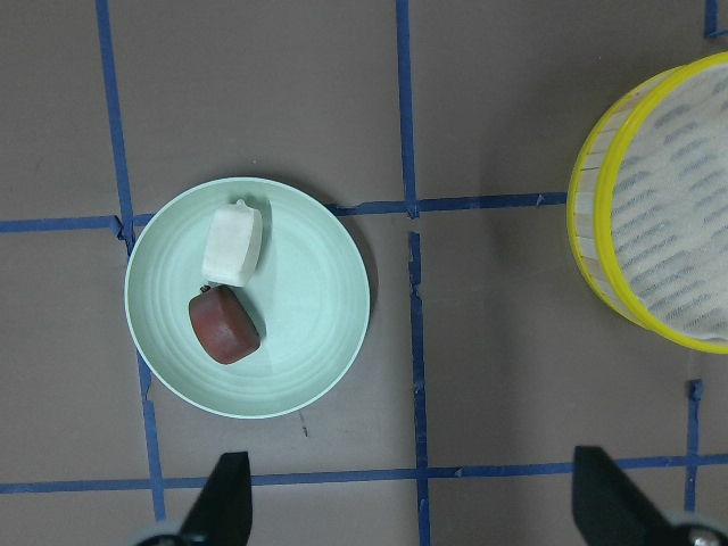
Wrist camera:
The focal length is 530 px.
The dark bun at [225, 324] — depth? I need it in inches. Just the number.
16.5
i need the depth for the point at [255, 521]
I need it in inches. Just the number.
19.2
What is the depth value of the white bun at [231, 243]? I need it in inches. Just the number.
16.3
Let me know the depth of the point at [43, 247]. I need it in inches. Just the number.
17.9
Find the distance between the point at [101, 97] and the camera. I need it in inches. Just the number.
17.2
